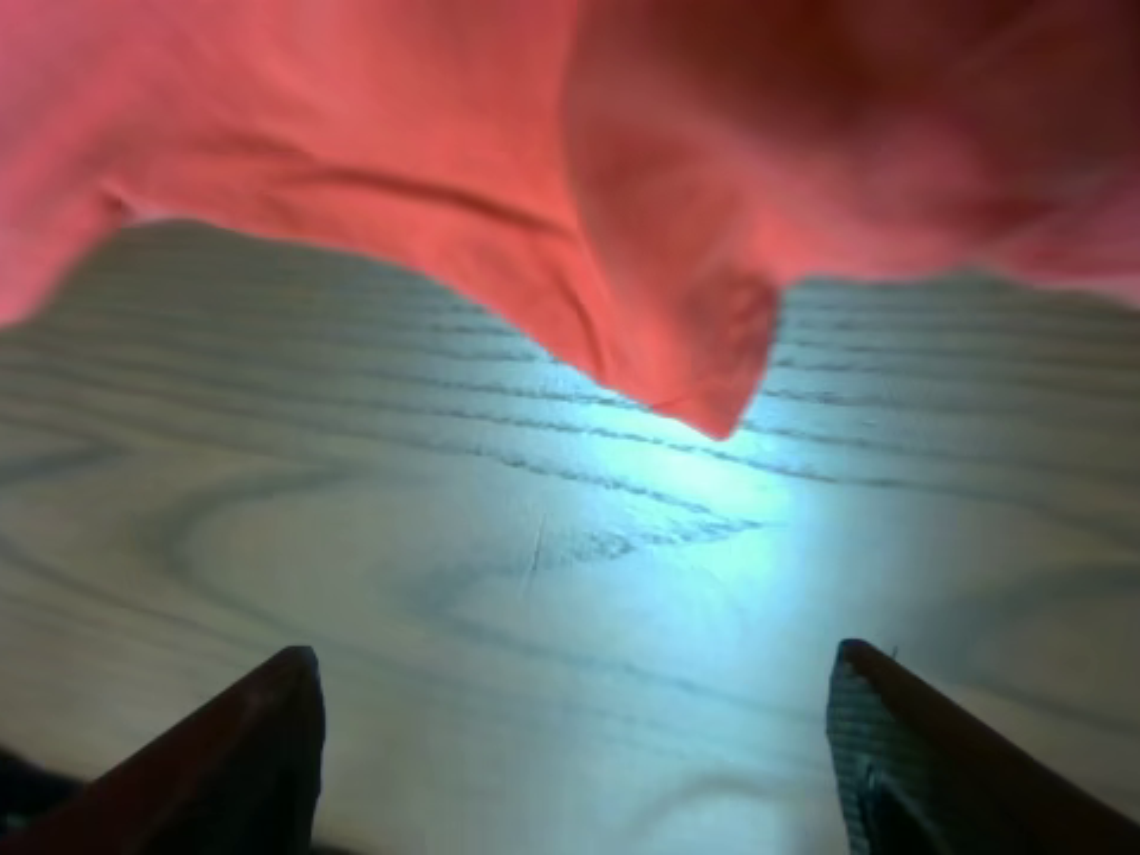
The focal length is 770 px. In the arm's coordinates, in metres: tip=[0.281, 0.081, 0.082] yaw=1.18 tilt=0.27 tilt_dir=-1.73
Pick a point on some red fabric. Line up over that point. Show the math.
Red fabric: at (616, 157)
Spot straight below the gripper: (677, 395)
Offset right in the image ≈ -0.014 m
Offset up in the image ≈ 0.050 m
Image right, in the arm's axes = (cos(yaw), sin(yaw)) = (cos(1.18), sin(1.18)) = (0.381, 0.925)
Image up, in the arm's axes = (-sin(yaw), cos(yaw)) = (-0.925, 0.381)
Move = offset right × image right + offset up × image up = -0.014 × (0.381, 0.925) + 0.050 × (-0.925, 0.381) = (-0.052, 0.006) m
New position = tip + move = (0.281, 0.081) + (-0.052, 0.006) = (0.229, 0.087) m
Length of the move = √((-0.052)² + 0.006²) = 0.052 m
Lined up to begin with (within 0.02 m)? 0.052 ≥ 0.02, so no
